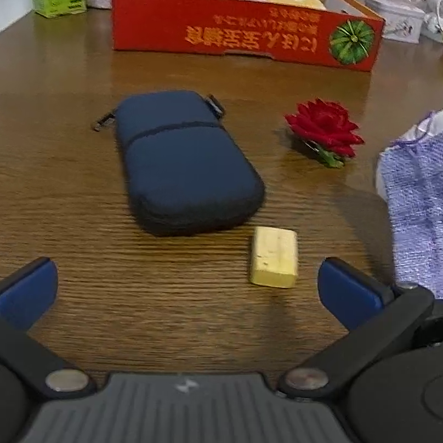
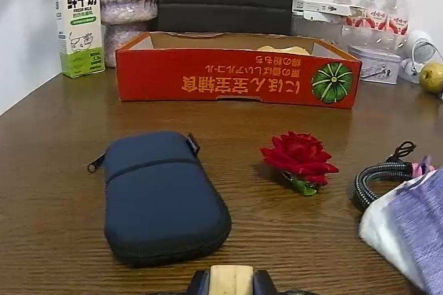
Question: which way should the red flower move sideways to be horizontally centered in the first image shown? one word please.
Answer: Left

